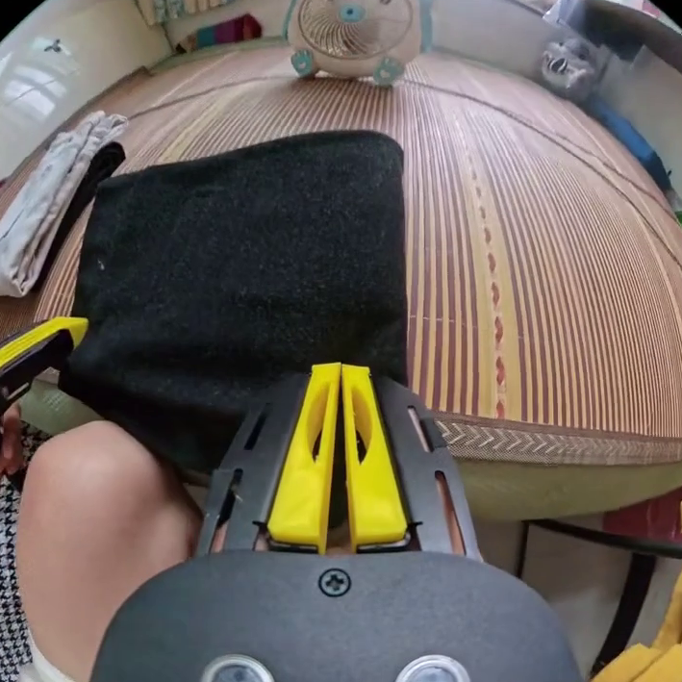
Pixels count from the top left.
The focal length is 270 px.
- From the spot at column 491, row 351, how far is the spot at column 221, row 282?
a) 56.1 cm
b) 37.4 cm
c) 25.0 cm
- c
- Which is at a greater distance from the camera, the spot at column 470, row 202 or the spot at column 223, row 237?
a) the spot at column 470, row 202
b) the spot at column 223, row 237
- a
- What's nearer the camera in this picture, the spot at column 238, row 403 or the spot at column 240, row 163?
a) the spot at column 240, row 163
b) the spot at column 238, row 403
- b
- In the actual world, the spot at column 238, row 403 is how far from the spot at column 240, row 163?
a) 15.2 cm
b) 54.0 cm
c) 28.7 cm
d) 101.8 cm
- c
- Which is closest to the camera between the spot at column 551, row 249 and the spot at column 221, row 282?
a) the spot at column 551, row 249
b) the spot at column 221, row 282
- b
- Compute the norm of the vector from the spot at column 470, row 202 to the spot at column 551, row 249.
a) 11.7 cm
b) 6.9 cm
- a
